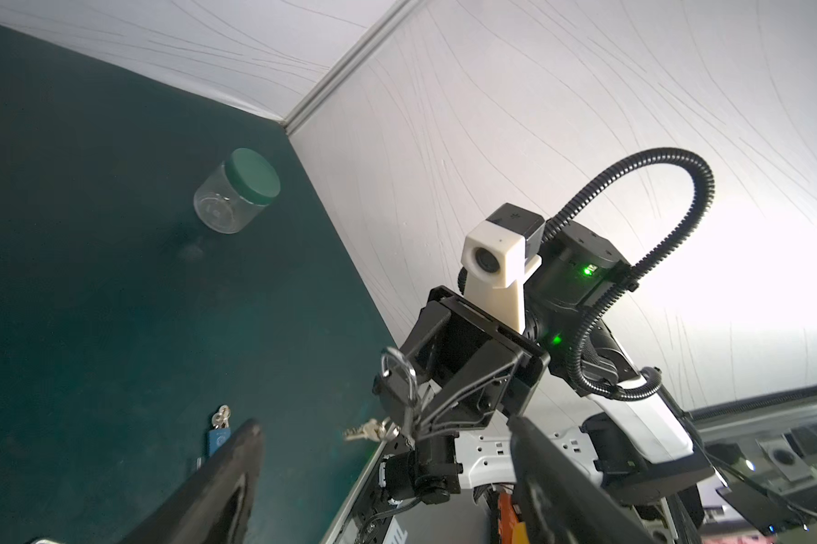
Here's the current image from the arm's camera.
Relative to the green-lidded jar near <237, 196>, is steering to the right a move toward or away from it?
Away from

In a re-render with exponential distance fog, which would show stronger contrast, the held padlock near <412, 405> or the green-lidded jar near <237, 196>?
The held padlock

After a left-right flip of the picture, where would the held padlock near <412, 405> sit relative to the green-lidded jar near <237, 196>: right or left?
Left

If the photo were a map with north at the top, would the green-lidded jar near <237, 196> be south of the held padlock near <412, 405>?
No

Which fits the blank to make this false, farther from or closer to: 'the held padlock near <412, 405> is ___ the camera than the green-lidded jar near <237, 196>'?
Farther from

